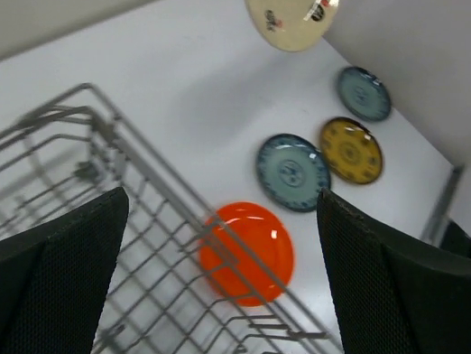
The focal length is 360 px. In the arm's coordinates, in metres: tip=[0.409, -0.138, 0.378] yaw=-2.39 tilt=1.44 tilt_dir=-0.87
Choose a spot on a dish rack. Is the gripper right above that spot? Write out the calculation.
Dish rack: at (74, 148)
Going straight down, the gripper lands at: (125, 308)
Gap right in the image ≈ -0.107 m
Gap up in the image ≈ 0.205 m
Image right, in the arm's axes = (cos(yaw), sin(yaw)) = (cos(-2.39), sin(-2.39)) = (-0.731, -0.683)
Image up, in the arm's axes = (-sin(yaw), cos(yaw)) = (0.683, -0.731)
Move = gap right · image right + gap up · image up = -0.107 · (-0.731, -0.683) + 0.205 · (0.683, -0.731) = (0.218, -0.077) m
Target = tip + move = (0.409, -0.138) + (0.218, -0.077) = (0.627, -0.215) m
Distance to move = √(0.218² + (-0.077)²) = 0.231 m
Lined up (within 0.02 m)? 0.231 ≥ 0.02, so no
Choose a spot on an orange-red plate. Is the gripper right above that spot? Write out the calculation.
Orange-red plate: at (263, 232)
Going straight down, the gripper lands at: (125, 308)
Gap right in the image ≈ 0.189 m
Gap up in the image ≈ 0.120 m
Image right, in the arm's axes = (cos(yaw), sin(yaw)) = (cos(-2.39), sin(-2.39)) = (-0.731, -0.683)
Image up, in the arm's axes = (-sin(yaw), cos(yaw)) = (0.683, -0.731)
Move = gap right · image right + gap up · image up = 0.189 · (-0.731, -0.683) + 0.120 · (0.683, -0.731) = (-0.056, -0.217) m
Target = tip + move = (0.409, -0.138) + (-0.056, -0.217) = (0.353, -0.355) m
Distance to move = √((-0.056)² + (-0.217)²) = 0.224 m
Lined up (within 0.02 m)? 0.224 ≥ 0.02, so no
